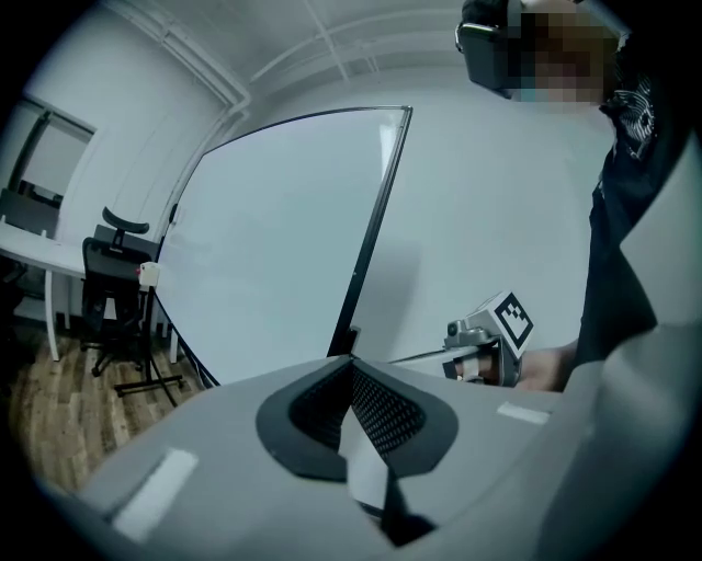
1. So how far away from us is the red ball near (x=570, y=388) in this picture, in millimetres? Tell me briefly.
I can't spot any red ball.
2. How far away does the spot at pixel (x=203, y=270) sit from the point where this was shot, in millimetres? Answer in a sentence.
The spot at pixel (x=203, y=270) lies at roughly 446 millimetres from the camera.
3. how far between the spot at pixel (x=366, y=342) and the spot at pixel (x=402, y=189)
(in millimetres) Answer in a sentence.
In the real scene, the spot at pixel (x=366, y=342) and the spot at pixel (x=402, y=189) are separated by 716 millimetres, point to point.
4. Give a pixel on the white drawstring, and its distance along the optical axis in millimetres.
This photo doesn't show any white drawstring.
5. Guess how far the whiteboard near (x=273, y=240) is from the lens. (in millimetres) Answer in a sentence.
The camera sees the whiteboard near (x=273, y=240) at a depth of 366 millimetres.
